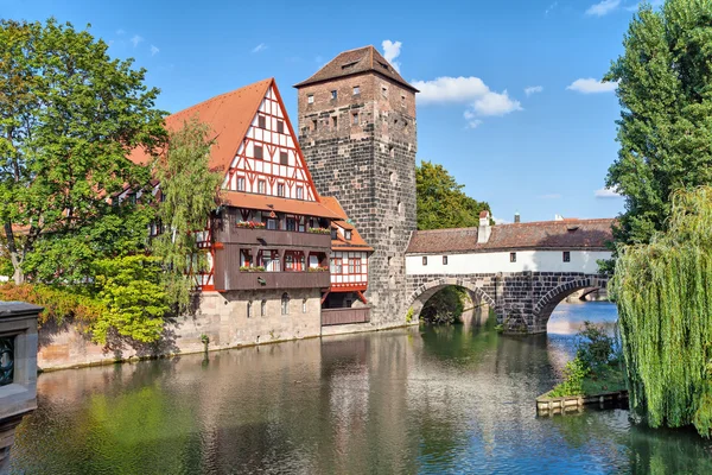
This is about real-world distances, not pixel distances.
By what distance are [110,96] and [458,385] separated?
18917 millimetres

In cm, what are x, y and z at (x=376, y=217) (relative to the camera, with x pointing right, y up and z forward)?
(139, 131, 4231)

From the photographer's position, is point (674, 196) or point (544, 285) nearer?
point (674, 196)

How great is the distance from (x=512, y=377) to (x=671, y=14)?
14008mm

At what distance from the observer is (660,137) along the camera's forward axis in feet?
69.5

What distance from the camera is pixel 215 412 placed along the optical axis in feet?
61.2

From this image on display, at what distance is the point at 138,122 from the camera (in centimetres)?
2777

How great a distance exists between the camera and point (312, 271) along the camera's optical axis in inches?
1431

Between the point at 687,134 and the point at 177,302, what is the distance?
23.1m

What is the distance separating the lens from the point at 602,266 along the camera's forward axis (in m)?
24.1

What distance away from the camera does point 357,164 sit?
140 feet

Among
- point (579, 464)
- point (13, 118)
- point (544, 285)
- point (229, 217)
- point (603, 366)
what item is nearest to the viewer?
point (579, 464)

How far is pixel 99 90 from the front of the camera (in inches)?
1045

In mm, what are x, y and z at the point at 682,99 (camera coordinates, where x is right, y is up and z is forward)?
(10897, 4608, 21047)

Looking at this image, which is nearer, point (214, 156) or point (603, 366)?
point (603, 366)

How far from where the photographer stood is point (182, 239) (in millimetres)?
29469

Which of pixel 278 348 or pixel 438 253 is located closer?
pixel 278 348

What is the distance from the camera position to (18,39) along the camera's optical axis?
81.6ft

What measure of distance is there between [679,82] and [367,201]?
77.8 feet

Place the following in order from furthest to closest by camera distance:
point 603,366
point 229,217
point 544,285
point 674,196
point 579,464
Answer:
point 544,285 > point 229,217 > point 603,366 > point 674,196 > point 579,464

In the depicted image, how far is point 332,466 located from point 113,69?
2021cm

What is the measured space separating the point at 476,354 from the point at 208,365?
12643mm

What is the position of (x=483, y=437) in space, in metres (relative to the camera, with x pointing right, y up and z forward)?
(3.27, -5.12, 16.17)
